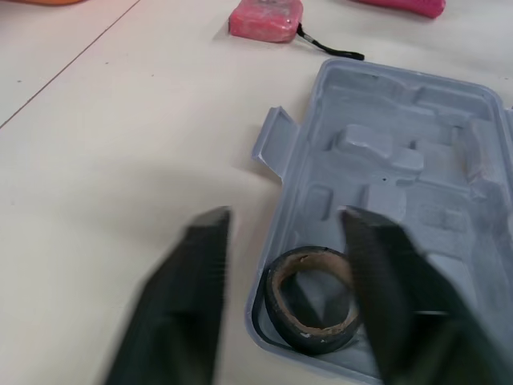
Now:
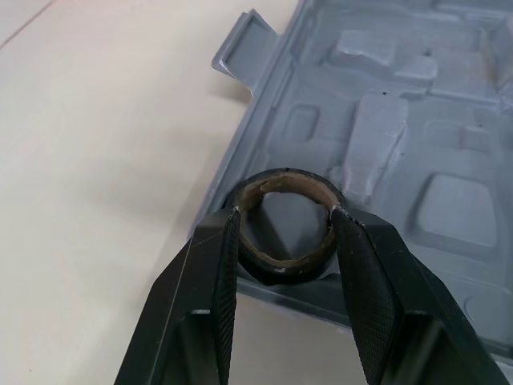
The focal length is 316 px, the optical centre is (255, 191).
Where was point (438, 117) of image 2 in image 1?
[426, 201]
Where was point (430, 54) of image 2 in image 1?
[416, 145]
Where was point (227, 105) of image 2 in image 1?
[253, 181]
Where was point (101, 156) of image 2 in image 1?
[144, 225]
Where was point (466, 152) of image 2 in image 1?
[448, 233]
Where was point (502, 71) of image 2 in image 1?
[470, 165]
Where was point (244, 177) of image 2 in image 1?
[280, 254]
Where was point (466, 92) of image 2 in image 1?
[445, 180]
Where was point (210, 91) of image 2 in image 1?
[237, 166]
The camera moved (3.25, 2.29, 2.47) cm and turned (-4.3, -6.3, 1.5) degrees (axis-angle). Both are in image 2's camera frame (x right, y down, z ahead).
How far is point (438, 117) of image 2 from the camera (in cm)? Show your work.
Same point in image 1: (426, 201)
Lens distortion: small
Corrected for the turn = (426, 201) rotated by (4.3, 6.3, -1.5) degrees = (474, 172)
Disparity in y = 172 - 117 = 55 px
Pixels from centre = 172 - 191 = -19 px
Depth = (focal length * move down - pixels from centre * move ahead) / disparity = (316 * 2.29 - (-19) * 2.47) / 55 = (723.64 - (-46.93)) / 55 = 770.57 / 55 = 14.0 cm
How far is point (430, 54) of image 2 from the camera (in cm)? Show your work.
Same point in image 1: (416, 145)
Lens distortion: small
Corrected for the turn = (416, 145) rotated by (4.3, 6.3, -1.5) degrees = (464, 111)
Disparity in y = 111 - 54 = 57 px
Pixels from centre = 111 - 191 = -80 px
Depth = (focal length * move down - pixels from centre * move ahead) / disparity = (316 * 2.29 - (-80) * 2.47) / 57 = (723.64 - (-197.6)) / 57 = 921.24 / 57 = 16.2 cm
